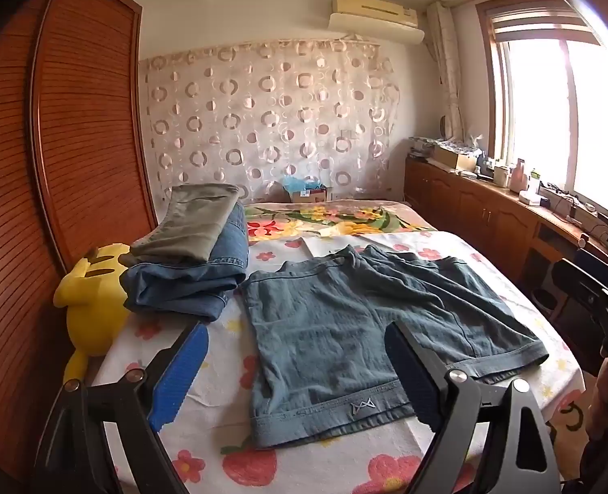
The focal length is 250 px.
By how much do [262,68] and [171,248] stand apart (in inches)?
85.78

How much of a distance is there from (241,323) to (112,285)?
43.2 cm

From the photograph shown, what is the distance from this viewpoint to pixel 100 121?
705mm

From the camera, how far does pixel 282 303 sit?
350mm

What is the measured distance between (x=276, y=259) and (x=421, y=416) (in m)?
0.421

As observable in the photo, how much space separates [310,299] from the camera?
1.197ft

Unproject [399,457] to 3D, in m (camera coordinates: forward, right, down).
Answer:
(0.156, 0.091, 0.189)

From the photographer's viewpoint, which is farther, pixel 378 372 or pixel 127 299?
pixel 127 299

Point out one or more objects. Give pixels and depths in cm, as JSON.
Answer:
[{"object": "bed", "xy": [301, 470], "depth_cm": 15.3}, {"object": "cardboard box", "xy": [308, 195], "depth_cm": 214.2}, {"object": "whole yellow plush toy", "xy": [95, 296], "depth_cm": 44.0}, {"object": "shorts", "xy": [354, 336], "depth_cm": 29.4}]

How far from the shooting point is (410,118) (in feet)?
6.945

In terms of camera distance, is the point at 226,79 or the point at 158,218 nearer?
the point at 226,79

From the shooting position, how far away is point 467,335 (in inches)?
10.98

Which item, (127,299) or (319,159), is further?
(319,159)

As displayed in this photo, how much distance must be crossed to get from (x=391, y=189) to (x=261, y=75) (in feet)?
5.450

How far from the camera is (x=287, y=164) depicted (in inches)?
87.66

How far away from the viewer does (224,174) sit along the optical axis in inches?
84.85

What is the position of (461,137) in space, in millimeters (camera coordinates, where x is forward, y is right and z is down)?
(1854, 1480, -1049)

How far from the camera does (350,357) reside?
26.5cm
